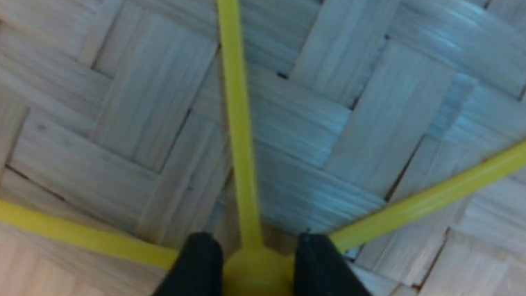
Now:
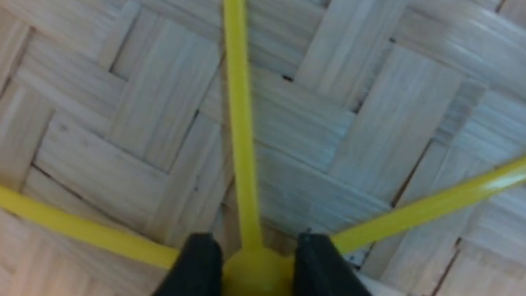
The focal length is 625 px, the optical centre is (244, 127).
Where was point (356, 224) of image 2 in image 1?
moved
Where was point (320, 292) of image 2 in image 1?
on the gripper
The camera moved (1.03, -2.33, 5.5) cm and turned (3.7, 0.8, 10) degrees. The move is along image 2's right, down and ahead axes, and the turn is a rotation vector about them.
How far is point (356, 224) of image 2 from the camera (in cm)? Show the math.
Match in image 1: it moved, so can't triangulate
Estimated depth ≈ 12.1 cm
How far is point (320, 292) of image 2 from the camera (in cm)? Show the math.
Match in image 1: it moves with the camera, so can't triangulate
Estimated depth ≈ 9.4 cm
